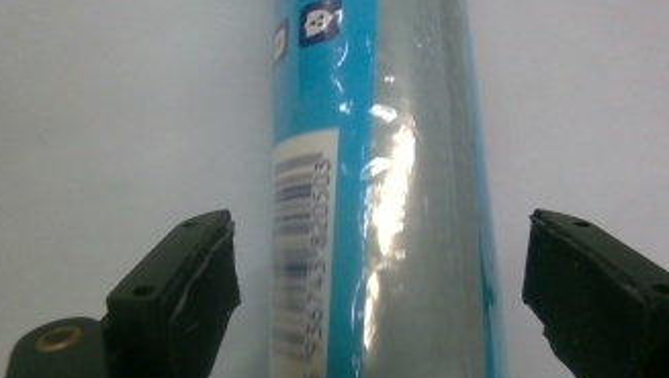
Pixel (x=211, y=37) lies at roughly 0.162m from the camera.
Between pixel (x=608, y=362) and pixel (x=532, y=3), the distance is 0.163m.
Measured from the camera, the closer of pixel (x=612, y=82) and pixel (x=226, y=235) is pixel (x=226, y=235).
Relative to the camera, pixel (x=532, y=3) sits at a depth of 0.188m.
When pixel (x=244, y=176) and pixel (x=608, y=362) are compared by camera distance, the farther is pixel (x=244, y=176).
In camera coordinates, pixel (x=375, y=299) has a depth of 0.069m.
